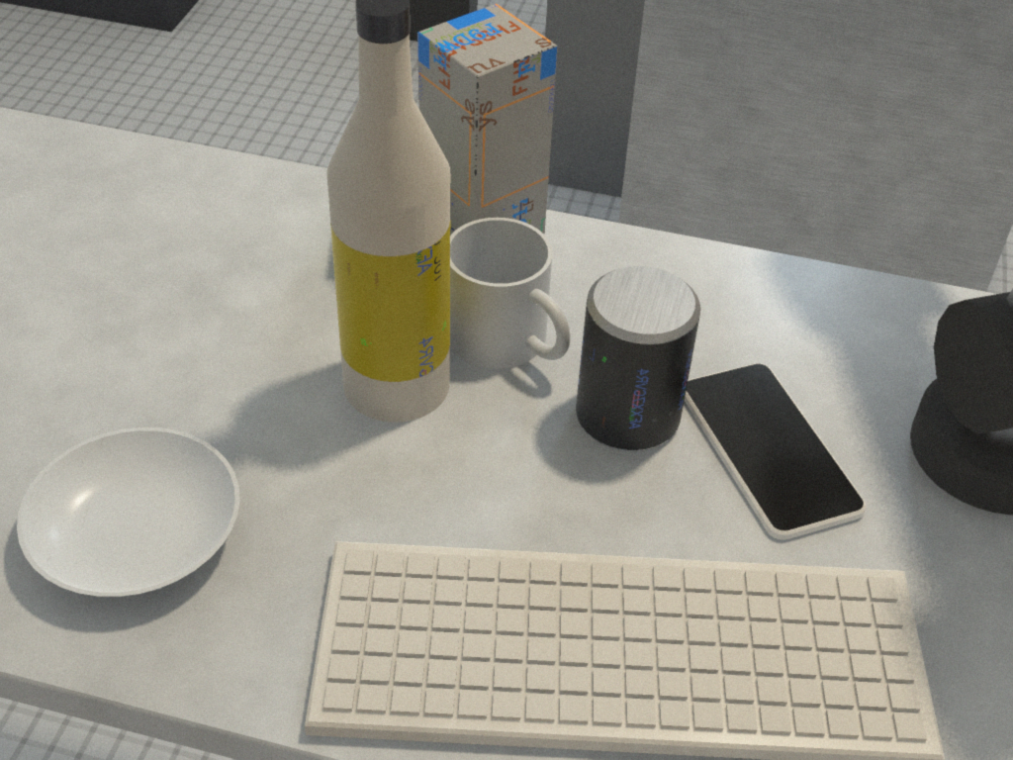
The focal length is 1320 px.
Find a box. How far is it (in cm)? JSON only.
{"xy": [491, 113], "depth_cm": 89.6}
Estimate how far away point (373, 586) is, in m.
0.802
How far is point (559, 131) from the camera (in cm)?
257.3
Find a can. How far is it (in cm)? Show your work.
Location: (636, 357)
Edge pixels: (619, 449), (650, 267)
Span in the image = sqrt((650 - 619)^2 + (449 - 267)^2) = 185 px
Real span: about 12.6 cm
Distance from the camera = focal length * real span / span in the image = 1320 * 12.6 / 185 = 89.9 cm
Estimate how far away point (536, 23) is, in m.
3.116
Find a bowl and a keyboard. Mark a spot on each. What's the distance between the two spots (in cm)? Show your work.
Bowl: at (128, 512), depth: about 84.9 cm
Keyboard: at (620, 655), depth: about 77.3 cm
Offset in the image plane: about 32.0 cm
Depth offset = 84.9 - 77.3 = 7.6 cm
Total distance = sqrt(offset in the image plane^2 + depth offset^2) = sqrt(32.0^2 + 7.6^2) = 32.9 cm
